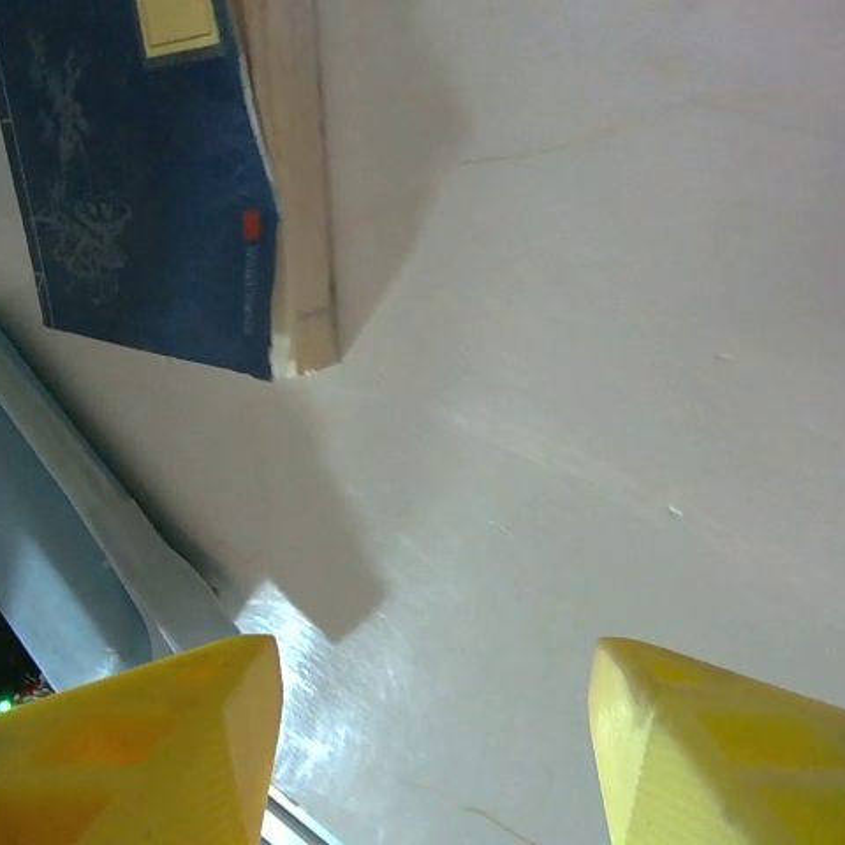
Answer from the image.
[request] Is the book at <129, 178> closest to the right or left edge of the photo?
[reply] left
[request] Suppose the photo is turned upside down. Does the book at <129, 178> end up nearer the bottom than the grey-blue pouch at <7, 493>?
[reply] yes
